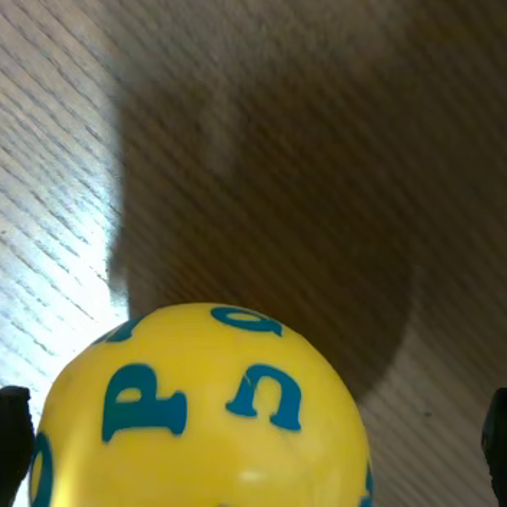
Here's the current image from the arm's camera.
> L/R offset to the yellow ball at pixel x=200, y=415 from the tips in inches?
0.3 inches to the left.
> How far off is the yellow ball at pixel x=200, y=415 from whoever took this picture in inches?
2.8 inches.
